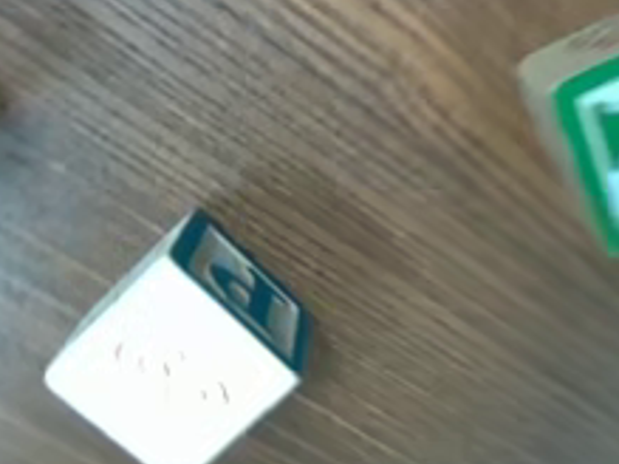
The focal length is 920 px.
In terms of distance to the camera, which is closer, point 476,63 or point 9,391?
point 476,63

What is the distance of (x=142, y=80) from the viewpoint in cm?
16.8

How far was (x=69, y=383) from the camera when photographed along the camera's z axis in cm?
15.3

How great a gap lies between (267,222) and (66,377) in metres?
0.046

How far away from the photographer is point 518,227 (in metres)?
0.171

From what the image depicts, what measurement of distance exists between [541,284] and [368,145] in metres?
0.043

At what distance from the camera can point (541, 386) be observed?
7.13 inches

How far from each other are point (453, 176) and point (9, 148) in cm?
7.9

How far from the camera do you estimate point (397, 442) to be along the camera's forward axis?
0.613 ft

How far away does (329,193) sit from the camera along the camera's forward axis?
0.563 feet

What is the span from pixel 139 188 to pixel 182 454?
0.162 ft

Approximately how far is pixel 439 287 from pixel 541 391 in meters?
0.032

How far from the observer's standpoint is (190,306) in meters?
0.148

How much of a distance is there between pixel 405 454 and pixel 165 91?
3.36 inches

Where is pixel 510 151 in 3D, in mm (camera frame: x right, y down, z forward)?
(37, -15, 167)

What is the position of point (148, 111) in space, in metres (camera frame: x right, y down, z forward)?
(-0.028, -0.021, 0.169)

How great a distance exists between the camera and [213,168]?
0.172 meters

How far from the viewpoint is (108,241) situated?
177 mm

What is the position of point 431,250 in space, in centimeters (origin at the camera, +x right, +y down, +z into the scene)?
(2.3, 0.4, 17.4)

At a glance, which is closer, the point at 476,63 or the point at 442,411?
the point at 476,63
